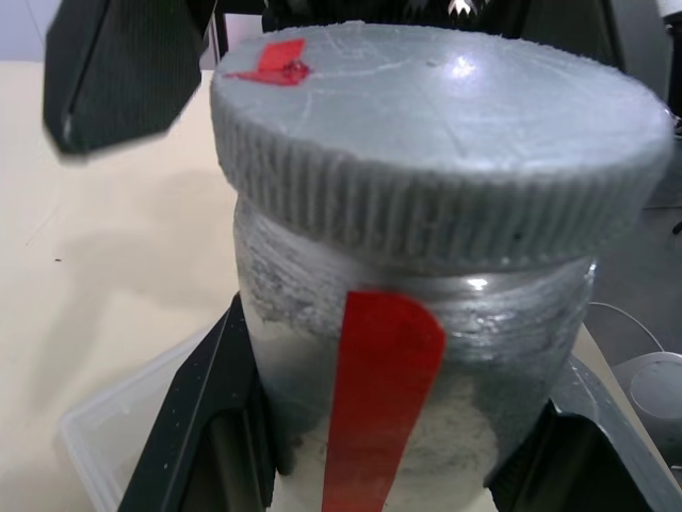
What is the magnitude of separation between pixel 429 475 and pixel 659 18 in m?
0.08

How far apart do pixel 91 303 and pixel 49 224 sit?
0.315ft

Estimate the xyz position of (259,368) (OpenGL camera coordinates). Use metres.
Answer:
(-0.012, -0.016, -0.062)

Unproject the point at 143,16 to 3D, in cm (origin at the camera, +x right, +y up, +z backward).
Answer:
(-3.3, 4.0, -6.9)

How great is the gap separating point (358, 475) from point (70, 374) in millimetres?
201

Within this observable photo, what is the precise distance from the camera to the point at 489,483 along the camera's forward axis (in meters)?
0.07

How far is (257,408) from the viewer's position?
61 mm

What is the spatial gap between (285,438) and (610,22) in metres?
0.08

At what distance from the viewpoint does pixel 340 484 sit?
6.2 cm

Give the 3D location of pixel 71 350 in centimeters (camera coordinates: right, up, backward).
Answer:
(-14.1, -4.9, -21.7)

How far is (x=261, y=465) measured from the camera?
64 mm

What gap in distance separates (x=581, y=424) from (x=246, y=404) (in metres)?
0.05

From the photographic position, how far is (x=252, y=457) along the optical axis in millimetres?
62

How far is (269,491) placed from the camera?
68 mm

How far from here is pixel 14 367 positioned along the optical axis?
8.23 inches

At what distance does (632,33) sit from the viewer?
0.06m

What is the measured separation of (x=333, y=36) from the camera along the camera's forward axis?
0.06 metres

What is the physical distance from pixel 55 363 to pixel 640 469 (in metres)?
0.24
